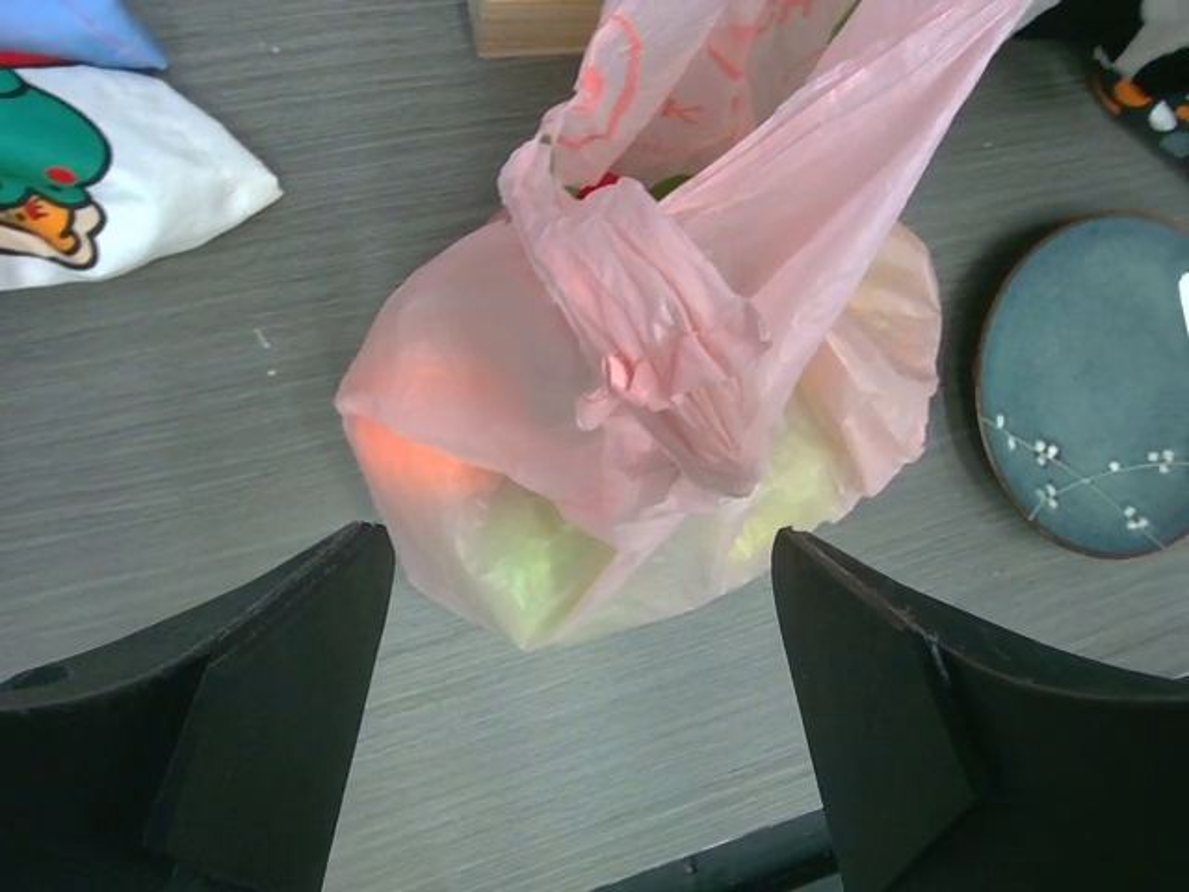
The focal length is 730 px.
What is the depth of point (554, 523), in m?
0.31
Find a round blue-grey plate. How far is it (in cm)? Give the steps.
Pixel: (1084, 354)
Edge pixels: (1082, 220), (1082, 550)
Apparent size = 550 - 220 = 330 px
Real size ≈ 20.0 cm
Depth = focal length · real size / apparent size = 730 · 20.0 / 330 = 44.2 cm
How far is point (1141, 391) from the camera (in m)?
0.46
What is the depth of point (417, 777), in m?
0.39
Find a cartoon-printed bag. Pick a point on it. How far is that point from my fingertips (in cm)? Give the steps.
Where the fingertips would meet: pixel (579, 539), depth ≈ 14.9 cm
Cartoon-printed bag: pixel (121, 177), depth ≈ 31.1 cm
Forward = object depth - fingertip depth = 31.1 - 14.9 = 16.2 cm
Right of the fingertips ≈ -20.1 cm
Down from the fingertips ≈ -13.6 cm
Straight-line distance = √(forward² + right² + down²) = √(16.2² + (-20.1)² + (-13.6)²) = 29.2 cm
